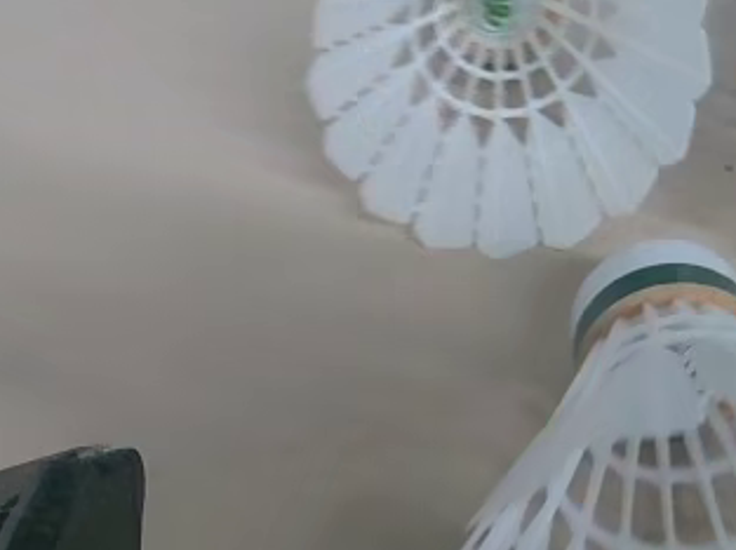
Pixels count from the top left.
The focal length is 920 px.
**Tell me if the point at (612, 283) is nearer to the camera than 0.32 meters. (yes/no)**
yes

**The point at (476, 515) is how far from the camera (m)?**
It's about 0.130 meters away.

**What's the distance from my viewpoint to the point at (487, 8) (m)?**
The depth is 0.182 meters.

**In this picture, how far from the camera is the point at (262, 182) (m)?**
Depth: 0.194 meters.

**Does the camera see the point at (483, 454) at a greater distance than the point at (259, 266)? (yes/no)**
no

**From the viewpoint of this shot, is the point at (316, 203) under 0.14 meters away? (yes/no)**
no

